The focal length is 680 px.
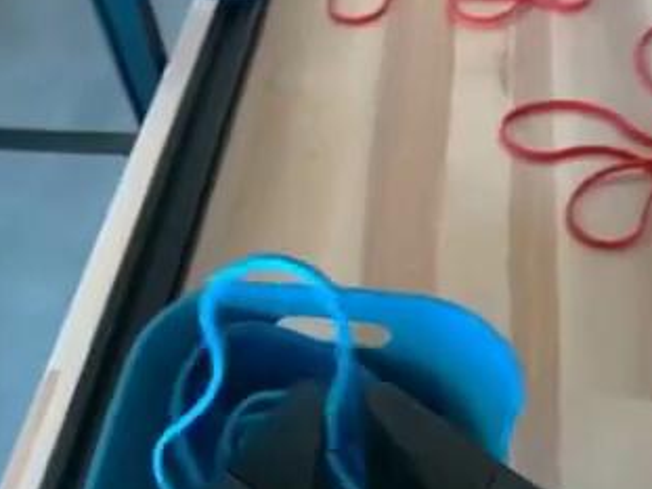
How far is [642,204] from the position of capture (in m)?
0.272

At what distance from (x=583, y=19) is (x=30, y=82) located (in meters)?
1.642

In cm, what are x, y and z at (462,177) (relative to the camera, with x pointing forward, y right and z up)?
(28.7, 5.6, 2.7)

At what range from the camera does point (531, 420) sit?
0.224m

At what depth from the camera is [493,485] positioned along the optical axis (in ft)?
0.226

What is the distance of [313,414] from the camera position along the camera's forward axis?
0.089m

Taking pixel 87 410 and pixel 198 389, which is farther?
pixel 87 410

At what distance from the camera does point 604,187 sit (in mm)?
279

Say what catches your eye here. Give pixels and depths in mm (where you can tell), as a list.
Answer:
- grey-blue basket (449, 364): 189 mm
- blue-teal rubber band (216, 345)

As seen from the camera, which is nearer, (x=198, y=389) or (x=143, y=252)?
(x=198, y=389)

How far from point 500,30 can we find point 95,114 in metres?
1.436

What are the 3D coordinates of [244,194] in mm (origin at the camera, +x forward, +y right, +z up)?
(291, -35, 21)

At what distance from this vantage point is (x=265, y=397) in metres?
0.197

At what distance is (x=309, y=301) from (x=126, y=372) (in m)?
0.054

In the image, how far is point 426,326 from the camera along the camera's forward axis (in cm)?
18.9

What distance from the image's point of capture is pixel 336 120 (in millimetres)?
313

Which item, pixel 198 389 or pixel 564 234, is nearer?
pixel 198 389

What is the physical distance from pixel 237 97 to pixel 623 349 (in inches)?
7.89
